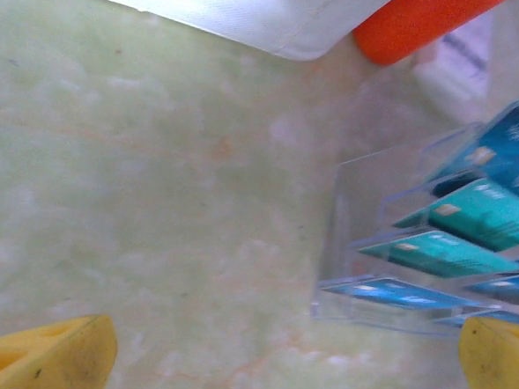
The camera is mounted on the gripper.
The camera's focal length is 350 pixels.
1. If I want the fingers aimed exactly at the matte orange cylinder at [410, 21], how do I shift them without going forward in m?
0.079 metres right, then 0.067 metres up
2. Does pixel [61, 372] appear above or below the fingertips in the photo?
below
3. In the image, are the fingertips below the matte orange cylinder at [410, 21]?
yes
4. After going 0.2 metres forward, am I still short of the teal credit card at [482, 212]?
no
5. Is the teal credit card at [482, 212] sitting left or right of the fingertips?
right
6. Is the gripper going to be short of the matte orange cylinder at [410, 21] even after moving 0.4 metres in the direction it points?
no
